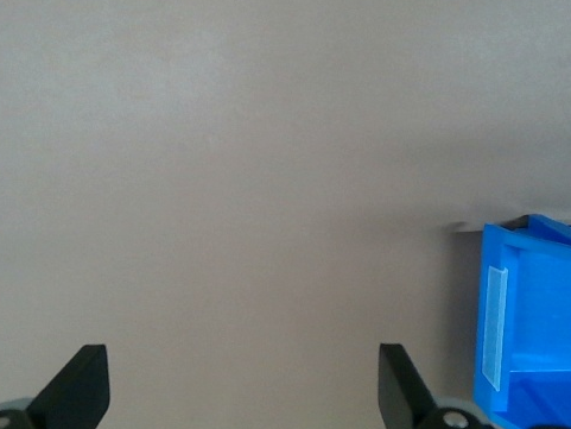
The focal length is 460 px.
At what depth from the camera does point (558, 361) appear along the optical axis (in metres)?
0.631

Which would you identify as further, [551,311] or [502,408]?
[551,311]

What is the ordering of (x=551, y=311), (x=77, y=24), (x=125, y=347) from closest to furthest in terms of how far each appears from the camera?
(x=77, y=24) → (x=551, y=311) → (x=125, y=347)

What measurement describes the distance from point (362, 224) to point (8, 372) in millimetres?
563

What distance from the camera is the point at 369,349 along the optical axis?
641 mm

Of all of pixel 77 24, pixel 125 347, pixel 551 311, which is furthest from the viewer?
pixel 125 347

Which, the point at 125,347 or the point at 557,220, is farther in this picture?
the point at 125,347

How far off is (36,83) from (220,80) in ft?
0.790

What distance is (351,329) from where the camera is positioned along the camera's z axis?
0.635 meters

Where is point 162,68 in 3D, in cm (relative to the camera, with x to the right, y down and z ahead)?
(-15.5, -18.4, 56.7)

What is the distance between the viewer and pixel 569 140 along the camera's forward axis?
22.30 inches

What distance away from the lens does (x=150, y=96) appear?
1.890 ft

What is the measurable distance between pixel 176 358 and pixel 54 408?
22.56 inches

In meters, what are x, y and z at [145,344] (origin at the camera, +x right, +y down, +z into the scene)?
(-0.200, 0.184, 0.654)

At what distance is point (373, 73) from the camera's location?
0.559 m

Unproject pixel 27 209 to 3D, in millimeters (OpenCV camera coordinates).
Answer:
(-353, -7, 617)

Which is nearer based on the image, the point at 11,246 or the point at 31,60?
the point at 31,60

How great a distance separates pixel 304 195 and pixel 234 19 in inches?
9.21

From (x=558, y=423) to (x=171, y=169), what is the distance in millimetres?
562

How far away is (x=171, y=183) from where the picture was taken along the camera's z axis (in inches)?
23.64

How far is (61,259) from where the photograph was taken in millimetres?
631

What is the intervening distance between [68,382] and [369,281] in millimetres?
525

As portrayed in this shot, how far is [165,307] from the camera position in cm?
64.0
